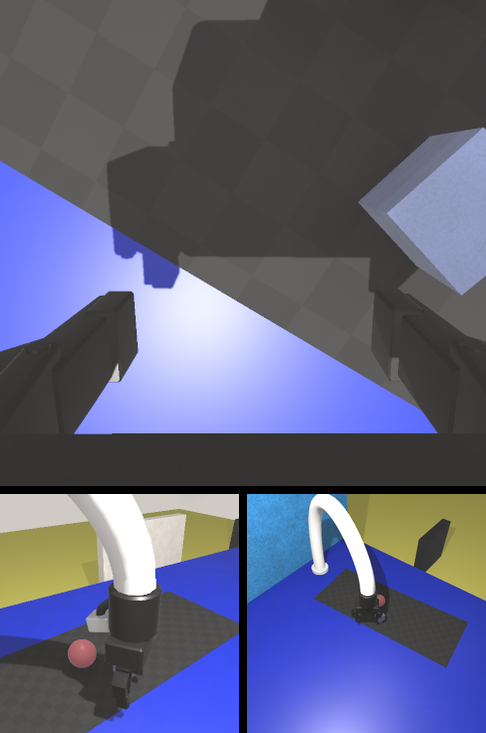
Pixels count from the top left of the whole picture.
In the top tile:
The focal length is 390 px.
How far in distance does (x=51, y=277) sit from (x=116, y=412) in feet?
0.200

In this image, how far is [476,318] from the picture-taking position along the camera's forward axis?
142 millimetres

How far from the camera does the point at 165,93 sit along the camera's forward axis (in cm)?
13.2

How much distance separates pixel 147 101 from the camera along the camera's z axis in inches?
5.22

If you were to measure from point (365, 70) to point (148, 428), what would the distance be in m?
0.158

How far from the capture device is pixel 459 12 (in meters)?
0.123

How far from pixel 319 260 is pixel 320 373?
0.150 feet

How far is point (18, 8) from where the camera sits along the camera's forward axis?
129mm

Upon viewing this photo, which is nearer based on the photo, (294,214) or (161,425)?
(294,214)

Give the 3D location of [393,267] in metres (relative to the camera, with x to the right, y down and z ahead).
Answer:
(0.055, 0.009, 0.140)

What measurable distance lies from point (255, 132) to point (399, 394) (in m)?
0.113

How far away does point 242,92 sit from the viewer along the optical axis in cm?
13.1

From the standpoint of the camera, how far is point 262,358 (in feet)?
0.494

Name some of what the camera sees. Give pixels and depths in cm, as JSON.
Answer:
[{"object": "block", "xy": [458, 207], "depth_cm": 10.3}]

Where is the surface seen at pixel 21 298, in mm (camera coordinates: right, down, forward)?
(-85, 22, 150)

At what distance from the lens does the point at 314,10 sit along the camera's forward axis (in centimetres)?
12.5
